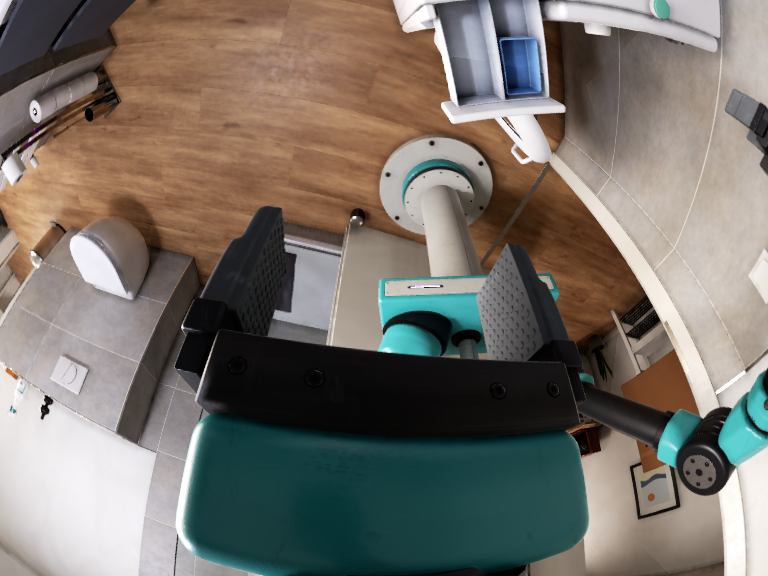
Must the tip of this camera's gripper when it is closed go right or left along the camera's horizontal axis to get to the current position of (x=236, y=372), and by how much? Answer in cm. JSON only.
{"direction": "left", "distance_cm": 3.6}

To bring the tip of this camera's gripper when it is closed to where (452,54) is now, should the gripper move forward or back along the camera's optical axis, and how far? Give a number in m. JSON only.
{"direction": "forward", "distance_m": 0.251}

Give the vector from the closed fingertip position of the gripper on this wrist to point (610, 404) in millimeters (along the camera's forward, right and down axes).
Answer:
(311, 445, 245)

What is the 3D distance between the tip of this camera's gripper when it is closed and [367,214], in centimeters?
141.9

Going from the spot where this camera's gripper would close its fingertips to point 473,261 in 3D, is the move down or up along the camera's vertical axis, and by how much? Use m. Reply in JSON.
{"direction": "up", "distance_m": 0.069}

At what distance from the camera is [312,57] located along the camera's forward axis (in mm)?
913

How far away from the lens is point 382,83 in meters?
1.006

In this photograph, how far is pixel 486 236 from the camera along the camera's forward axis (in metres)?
1.582

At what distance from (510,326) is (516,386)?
0.157 feet

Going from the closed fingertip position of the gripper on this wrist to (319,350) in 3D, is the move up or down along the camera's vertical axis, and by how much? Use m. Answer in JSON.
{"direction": "down", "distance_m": 0.028}

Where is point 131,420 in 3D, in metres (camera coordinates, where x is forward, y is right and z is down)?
(1.065, -1.328, 0.697)

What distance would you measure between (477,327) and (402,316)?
0.223m

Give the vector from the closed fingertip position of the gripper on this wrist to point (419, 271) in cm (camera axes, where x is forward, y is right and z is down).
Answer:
(133.8, 17.2, -6.8)

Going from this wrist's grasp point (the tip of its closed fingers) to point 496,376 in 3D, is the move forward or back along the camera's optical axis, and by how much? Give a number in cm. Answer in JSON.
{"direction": "back", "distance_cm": 6.2}

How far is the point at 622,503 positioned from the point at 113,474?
3738mm

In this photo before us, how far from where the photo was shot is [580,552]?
0.724 metres

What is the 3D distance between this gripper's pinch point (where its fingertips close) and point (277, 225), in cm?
5.1

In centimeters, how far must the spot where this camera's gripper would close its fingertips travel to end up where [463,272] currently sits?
76.0

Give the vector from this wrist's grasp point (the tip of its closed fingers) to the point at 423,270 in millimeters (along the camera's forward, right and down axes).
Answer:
(1354, 194, -74)

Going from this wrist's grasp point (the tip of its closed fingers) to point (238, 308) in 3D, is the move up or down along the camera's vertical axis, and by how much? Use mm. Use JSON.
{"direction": "down", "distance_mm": 20}
